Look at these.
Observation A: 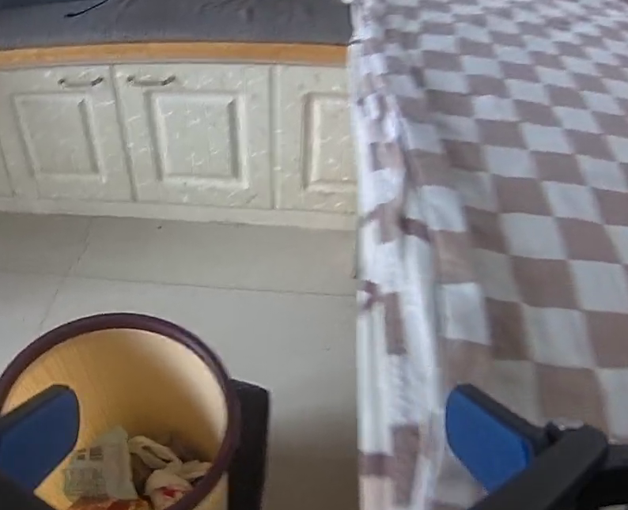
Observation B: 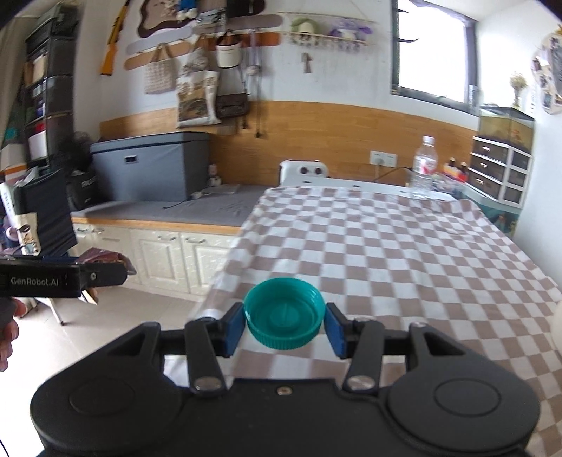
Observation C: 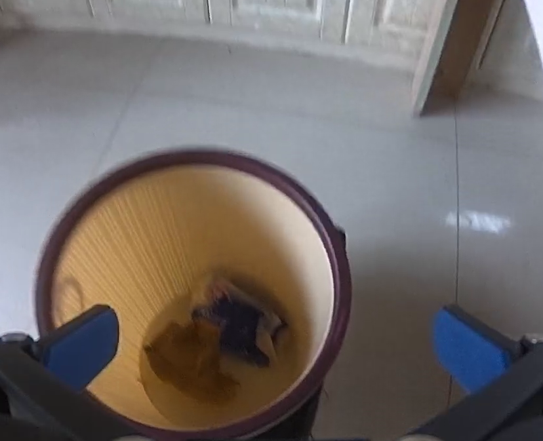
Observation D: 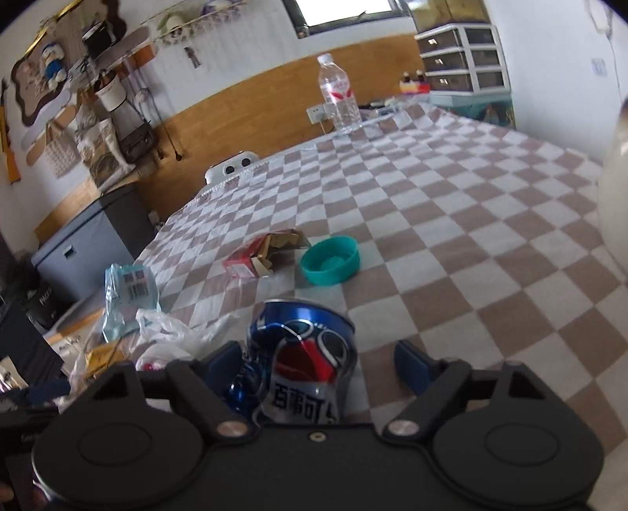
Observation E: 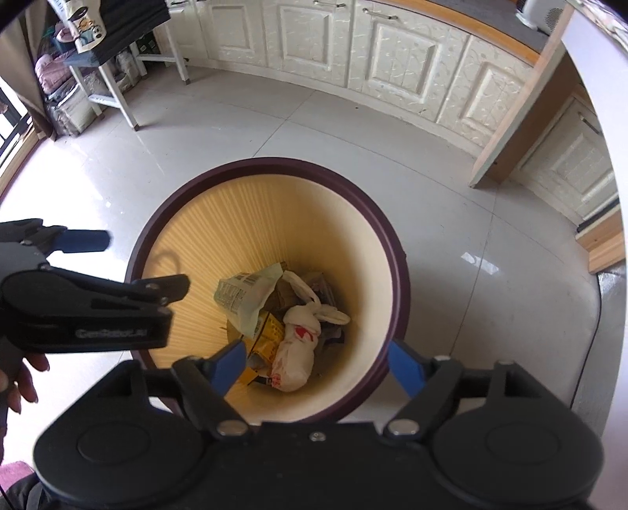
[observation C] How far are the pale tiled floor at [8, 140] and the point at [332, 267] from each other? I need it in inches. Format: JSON {"result_in": 41.5}
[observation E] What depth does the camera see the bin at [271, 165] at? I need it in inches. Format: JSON {"result_in": 10.6}
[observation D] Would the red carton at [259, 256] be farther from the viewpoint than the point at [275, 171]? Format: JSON {"result": false}
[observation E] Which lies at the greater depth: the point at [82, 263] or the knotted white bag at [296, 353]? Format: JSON {"result": "point at [82, 263]"}
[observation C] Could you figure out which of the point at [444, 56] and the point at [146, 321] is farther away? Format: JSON {"result": "point at [444, 56]"}
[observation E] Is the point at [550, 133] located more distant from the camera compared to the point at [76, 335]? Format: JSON {"result": true}
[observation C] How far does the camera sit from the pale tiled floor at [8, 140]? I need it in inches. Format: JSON {"result_in": 43.7}
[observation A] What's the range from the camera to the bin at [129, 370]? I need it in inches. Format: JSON {"result_in": 25.6}
